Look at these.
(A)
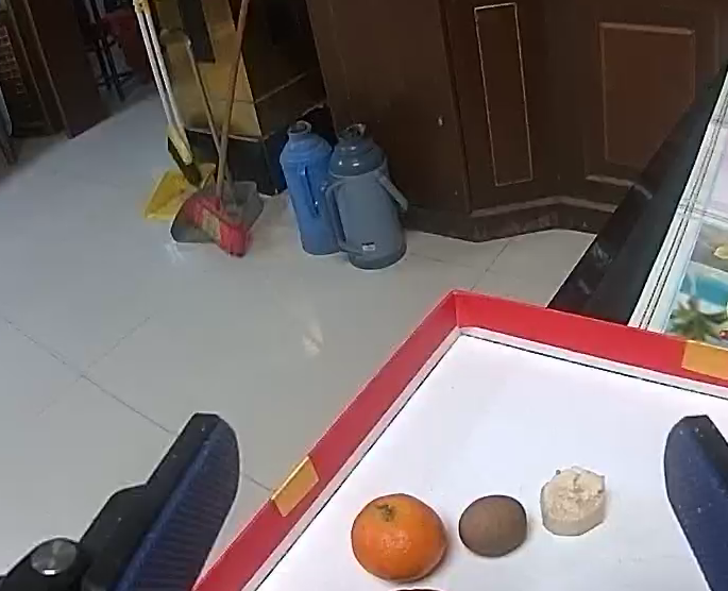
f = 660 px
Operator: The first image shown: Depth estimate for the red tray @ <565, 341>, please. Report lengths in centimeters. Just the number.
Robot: 30.6
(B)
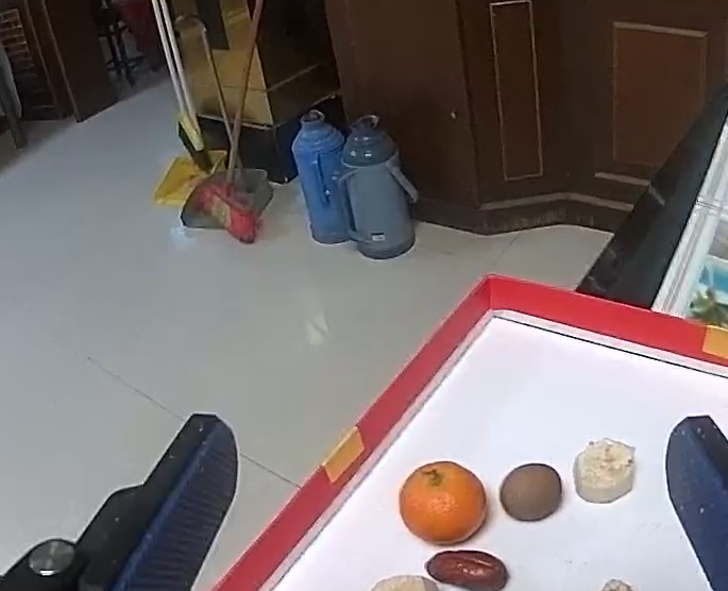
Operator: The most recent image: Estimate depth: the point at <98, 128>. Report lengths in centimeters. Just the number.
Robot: 310.5
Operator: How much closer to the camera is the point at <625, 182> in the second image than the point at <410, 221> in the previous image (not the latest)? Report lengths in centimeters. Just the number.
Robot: 26.7
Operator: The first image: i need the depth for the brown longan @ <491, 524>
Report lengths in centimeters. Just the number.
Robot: 23.1
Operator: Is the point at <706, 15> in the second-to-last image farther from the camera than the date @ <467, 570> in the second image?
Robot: yep
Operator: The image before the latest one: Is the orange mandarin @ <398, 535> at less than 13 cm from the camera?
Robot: nope
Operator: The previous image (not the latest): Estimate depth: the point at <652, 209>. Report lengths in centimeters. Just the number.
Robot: 40.5
